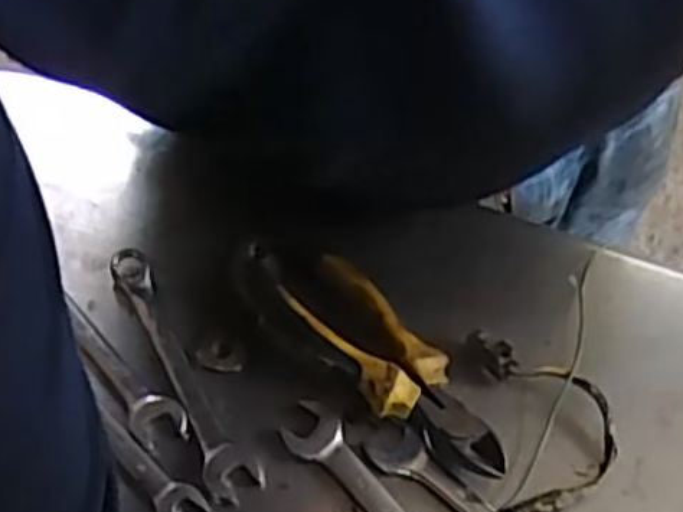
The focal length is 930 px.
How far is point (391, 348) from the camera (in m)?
0.44
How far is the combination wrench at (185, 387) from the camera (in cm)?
45.3
